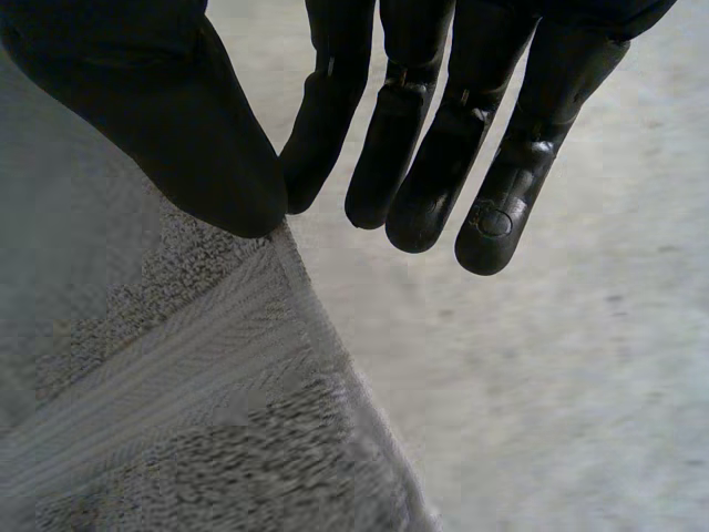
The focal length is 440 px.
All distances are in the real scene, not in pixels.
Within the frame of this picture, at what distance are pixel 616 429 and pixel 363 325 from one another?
0.39 m

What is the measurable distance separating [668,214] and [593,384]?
30.6 cm

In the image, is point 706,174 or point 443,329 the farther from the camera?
point 706,174

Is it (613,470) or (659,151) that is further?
(659,151)

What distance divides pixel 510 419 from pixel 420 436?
12.7cm

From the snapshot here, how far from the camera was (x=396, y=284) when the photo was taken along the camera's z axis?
23.85 inches

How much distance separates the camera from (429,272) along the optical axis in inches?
24.25

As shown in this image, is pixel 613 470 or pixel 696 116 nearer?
pixel 613 470

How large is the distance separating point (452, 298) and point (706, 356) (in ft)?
1.32

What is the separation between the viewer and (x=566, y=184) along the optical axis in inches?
26.66

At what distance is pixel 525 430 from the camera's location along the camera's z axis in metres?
0.59

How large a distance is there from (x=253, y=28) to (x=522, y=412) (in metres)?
0.68

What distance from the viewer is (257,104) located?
631 mm

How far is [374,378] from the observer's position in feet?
1.89

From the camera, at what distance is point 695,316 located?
2.162 ft

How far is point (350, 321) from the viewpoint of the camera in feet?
1.92

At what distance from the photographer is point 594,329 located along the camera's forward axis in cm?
63.2

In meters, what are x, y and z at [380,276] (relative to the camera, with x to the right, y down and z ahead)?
(0.041, 0.019, 0.605)

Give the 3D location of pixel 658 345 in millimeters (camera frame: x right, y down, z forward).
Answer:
(457, 123, 641)

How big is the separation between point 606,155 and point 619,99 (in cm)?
11.3

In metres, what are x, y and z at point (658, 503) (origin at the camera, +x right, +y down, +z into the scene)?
(0.422, 0.331, 0.593)
